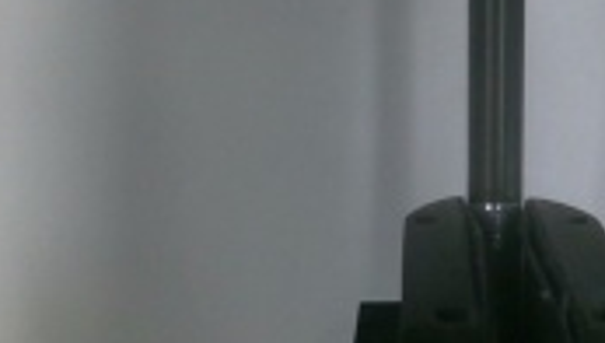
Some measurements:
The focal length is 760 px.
[request] Which one is deeper in the image, the spot at (417, 260) or the spot at (64, 292)?
[reply] the spot at (64, 292)
[request] What's the camera's distance to the spot at (218, 211), in cm? Round it.
[reply] 16 cm
[request] Compare the depth of the spot at (554, 260) and the spot at (208, 166); which is closer to the camera?
[reply] the spot at (554, 260)
[request] Along the viewing direction, how far away is the spot at (396, 239), in cm? Round it.
[reply] 16 cm
